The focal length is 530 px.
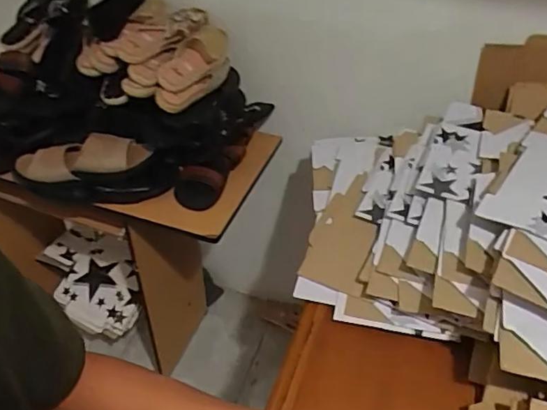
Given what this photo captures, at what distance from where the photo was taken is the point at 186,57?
1163mm

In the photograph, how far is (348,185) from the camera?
1.106 meters

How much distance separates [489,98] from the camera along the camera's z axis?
3.701 feet

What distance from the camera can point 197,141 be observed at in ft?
3.766

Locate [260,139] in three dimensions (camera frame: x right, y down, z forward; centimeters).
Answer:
(-3.2, -16.3, 130.7)

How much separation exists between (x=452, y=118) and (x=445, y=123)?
0.93 inches

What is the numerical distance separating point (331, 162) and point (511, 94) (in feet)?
1.304

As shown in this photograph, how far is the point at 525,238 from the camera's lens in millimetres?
788

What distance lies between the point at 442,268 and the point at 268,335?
41.26 inches

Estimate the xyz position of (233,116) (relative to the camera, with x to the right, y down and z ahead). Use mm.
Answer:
(-98, -215, 1286)

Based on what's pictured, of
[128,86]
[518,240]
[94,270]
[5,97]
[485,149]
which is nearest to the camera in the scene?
[518,240]

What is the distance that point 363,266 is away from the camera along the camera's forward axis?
0.927m

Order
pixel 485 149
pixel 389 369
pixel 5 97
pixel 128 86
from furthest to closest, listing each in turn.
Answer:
pixel 5 97 > pixel 128 86 > pixel 485 149 > pixel 389 369

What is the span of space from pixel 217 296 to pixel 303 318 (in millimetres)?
1022

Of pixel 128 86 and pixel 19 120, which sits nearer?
pixel 128 86

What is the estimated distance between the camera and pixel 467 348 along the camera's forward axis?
0.838 m

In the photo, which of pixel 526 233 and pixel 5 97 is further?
pixel 5 97

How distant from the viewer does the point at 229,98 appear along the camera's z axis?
50.62 inches

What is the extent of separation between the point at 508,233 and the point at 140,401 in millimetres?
607

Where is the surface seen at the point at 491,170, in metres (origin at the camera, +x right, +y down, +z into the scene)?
(0.396, -0.063, 0.970)

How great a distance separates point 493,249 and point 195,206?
24.52 inches

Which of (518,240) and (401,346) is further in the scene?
(401,346)

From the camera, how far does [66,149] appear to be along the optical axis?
1.164m
